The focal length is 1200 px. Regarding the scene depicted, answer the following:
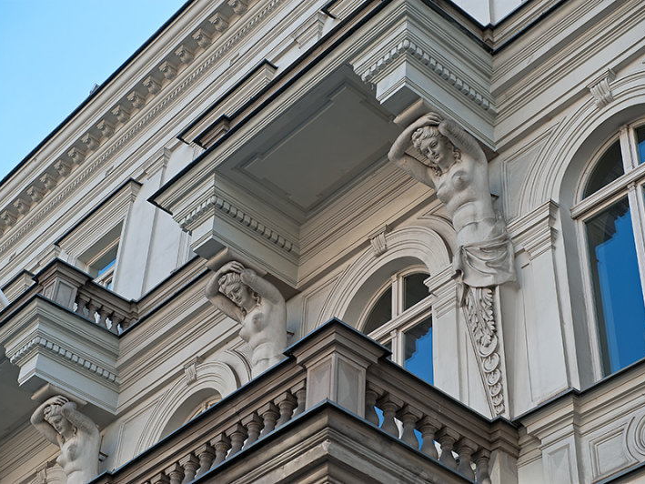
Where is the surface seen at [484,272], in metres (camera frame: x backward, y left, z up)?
(-10.74, -1.45, -0.27)

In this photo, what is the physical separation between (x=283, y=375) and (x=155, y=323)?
691cm

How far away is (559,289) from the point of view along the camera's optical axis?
406 inches

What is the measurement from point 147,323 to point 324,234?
11.0 feet

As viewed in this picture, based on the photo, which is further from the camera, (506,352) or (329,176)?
(329,176)

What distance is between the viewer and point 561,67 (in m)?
11.8

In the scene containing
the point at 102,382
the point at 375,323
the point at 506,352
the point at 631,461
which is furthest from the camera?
the point at 102,382

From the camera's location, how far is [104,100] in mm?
21346

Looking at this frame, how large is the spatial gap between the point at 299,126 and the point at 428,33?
70.4 inches

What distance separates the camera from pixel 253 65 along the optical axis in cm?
1880

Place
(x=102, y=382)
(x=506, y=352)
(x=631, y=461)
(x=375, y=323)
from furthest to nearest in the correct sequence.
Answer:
(x=102, y=382)
(x=375, y=323)
(x=506, y=352)
(x=631, y=461)

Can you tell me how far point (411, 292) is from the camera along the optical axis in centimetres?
1257

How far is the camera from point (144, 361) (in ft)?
51.3

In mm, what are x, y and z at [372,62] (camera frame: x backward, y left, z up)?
(-11960, -499, 1792)

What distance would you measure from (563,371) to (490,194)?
7.73 feet

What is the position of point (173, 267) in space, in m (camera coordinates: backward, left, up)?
(-17.29, 2.16, -0.37)

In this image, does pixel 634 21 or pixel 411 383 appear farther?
pixel 634 21

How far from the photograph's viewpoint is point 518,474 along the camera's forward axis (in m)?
9.38

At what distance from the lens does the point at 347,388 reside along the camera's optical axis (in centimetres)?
853

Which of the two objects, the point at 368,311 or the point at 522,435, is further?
the point at 368,311

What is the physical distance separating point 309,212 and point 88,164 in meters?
8.84

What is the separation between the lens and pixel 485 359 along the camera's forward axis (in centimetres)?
1039

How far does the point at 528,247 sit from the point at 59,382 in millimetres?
6947
